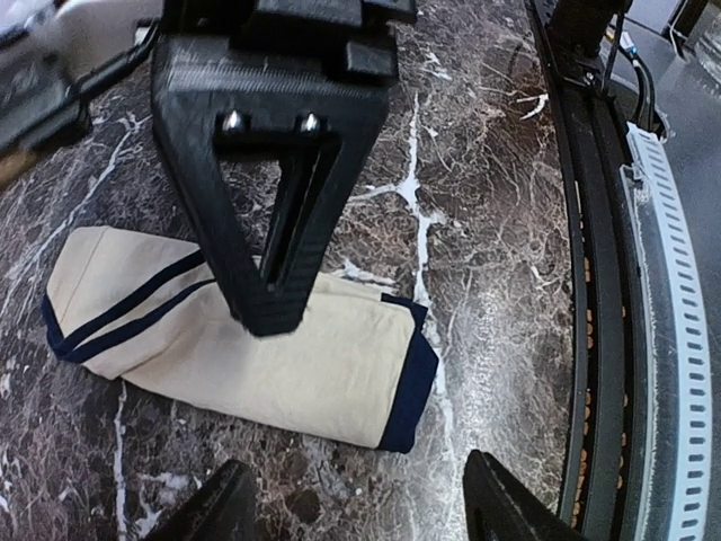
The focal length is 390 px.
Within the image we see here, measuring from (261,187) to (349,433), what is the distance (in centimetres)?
15.4

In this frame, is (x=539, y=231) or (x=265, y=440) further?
(x=539, y=231)

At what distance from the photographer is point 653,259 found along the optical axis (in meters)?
0.217

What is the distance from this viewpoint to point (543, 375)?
0.187 metres

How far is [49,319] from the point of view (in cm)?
17.8

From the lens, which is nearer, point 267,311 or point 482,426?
point 267,311

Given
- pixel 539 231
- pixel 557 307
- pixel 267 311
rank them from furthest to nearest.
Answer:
1. pixel 539 231
2. pixel 557 307
3. pixel 267 311

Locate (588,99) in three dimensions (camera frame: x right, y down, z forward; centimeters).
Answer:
(22.9, -16.6, 29.9)

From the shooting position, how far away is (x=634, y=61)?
305mm

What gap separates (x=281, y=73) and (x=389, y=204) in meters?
0.145

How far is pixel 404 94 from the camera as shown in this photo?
11.02 inches

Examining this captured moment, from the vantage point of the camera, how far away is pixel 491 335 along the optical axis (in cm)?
19.7

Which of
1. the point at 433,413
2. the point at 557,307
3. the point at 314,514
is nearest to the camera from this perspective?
the point at 314,514

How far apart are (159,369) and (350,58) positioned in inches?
6.38

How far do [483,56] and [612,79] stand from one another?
16.1 centimetres

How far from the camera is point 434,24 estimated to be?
337mm

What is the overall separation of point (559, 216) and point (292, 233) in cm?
19.8

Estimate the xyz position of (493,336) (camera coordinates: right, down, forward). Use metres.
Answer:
(0.077, 0.034, 0.196)

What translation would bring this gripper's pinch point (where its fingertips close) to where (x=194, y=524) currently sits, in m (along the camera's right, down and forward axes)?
(-0.032, -0.006, -0.033)

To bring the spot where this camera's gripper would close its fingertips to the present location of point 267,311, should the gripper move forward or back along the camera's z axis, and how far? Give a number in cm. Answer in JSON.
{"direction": "forward", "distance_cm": 2.3}

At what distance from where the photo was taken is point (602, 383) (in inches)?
7.23

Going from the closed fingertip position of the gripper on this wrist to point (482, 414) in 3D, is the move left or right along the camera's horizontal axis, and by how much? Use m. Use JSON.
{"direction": "right", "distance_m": 0.064}

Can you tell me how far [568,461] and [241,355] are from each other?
0.583ft

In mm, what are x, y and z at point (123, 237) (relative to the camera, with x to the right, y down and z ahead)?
(-143, -22, 214)

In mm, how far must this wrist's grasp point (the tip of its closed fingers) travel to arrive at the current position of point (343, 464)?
83

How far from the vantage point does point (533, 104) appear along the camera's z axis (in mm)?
285
